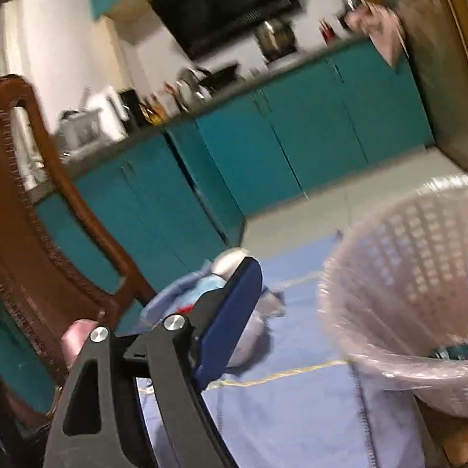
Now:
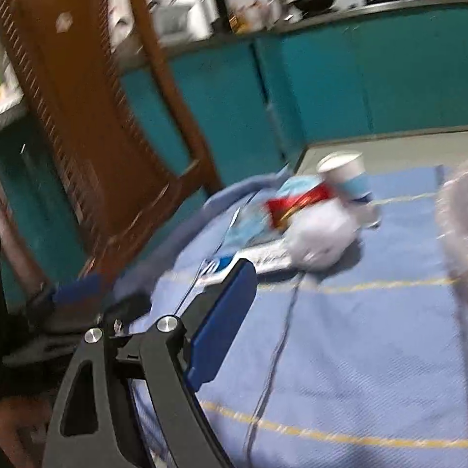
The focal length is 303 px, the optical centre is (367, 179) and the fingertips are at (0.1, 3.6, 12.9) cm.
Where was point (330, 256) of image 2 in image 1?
[243, 353]
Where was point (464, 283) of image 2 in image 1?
[358, 362]
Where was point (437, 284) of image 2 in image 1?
[336, 365]
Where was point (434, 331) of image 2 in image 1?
[336, 413]
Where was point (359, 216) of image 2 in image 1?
[263, 308]
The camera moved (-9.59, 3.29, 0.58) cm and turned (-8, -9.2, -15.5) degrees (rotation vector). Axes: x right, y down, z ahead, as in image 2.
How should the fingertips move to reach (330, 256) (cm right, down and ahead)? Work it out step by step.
In image 1: (243, 353)
Lens distortion: too large to triangulate
Depth: about 30.8 cm
Right of the camera: about -3.9 cm
Down from the camera: about 8.1 cm
From the fingertips = (right, down, depth) - fingertips = (-3.9, 8.1, 30.8) - (0.1, 3.6, 12.9) = (-4.0, 4.5, 17.9) cm
Between the fingers? no
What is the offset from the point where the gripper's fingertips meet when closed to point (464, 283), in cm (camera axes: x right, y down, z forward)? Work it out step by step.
In image 1: (358, 362)
Lens distortion: too large to triangulate
Depth: about 24.9 cm
Right of the camera: about 8.6 cm
Down from the camera: about 9.2 cm
From the fingertips = (right, down, depth) - fingertips = (8.6, 9.2, 24.9) - (0.1, 3.6, 12.9) = (8.5, 5.6, 12.0) cm
Between the fingers? no
